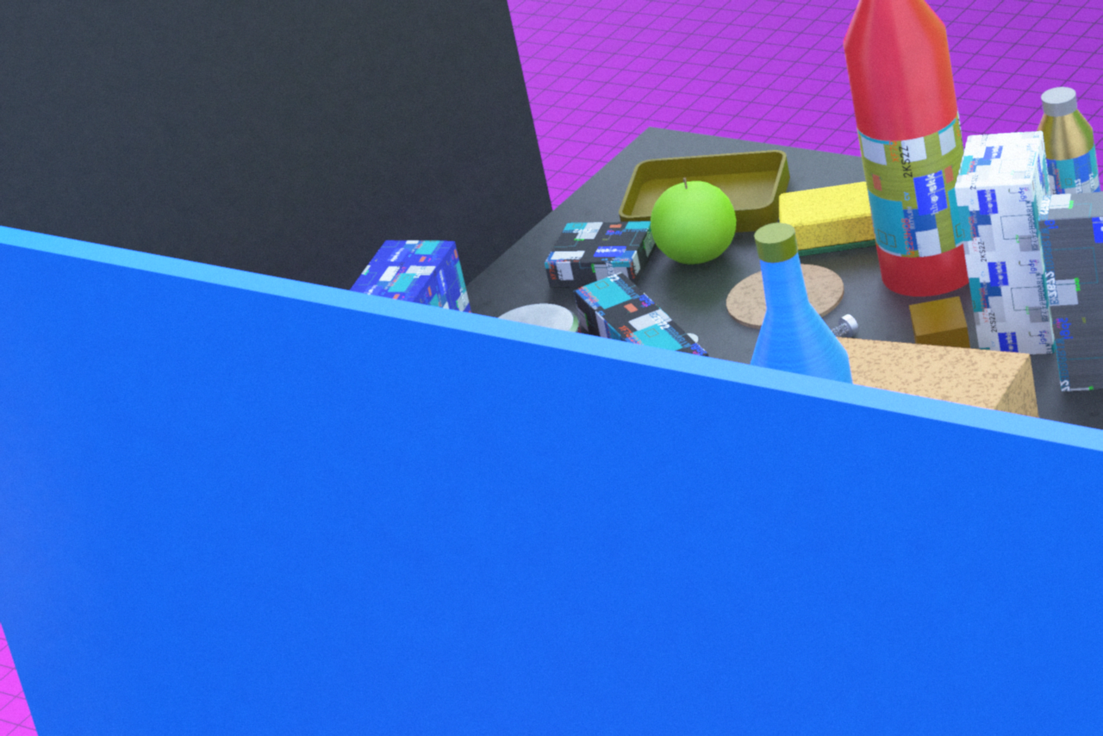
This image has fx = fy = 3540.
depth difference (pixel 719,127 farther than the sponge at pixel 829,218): 2.12m
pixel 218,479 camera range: 2.58m
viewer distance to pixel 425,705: 2.58m
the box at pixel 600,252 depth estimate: 3.21m
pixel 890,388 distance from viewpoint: 2.82m
